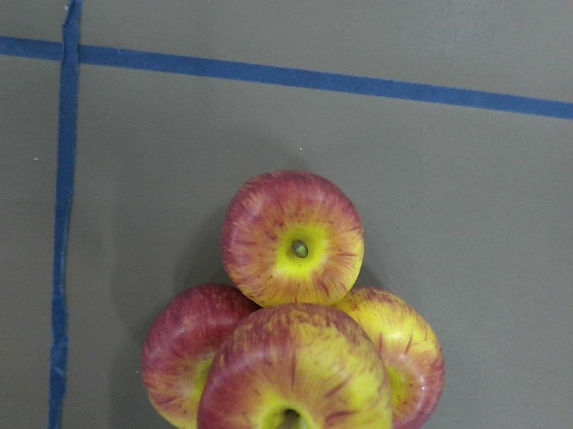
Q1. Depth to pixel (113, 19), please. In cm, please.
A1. It's roughly 22.5 cm from the lens.

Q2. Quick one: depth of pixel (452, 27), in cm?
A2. Around 24.1 cm.

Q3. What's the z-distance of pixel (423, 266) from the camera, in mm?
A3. That's 251 mm.

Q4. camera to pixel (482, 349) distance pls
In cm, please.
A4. 25.9 cm from the camera.

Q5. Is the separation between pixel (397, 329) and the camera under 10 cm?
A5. No

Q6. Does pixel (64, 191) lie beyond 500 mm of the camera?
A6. No

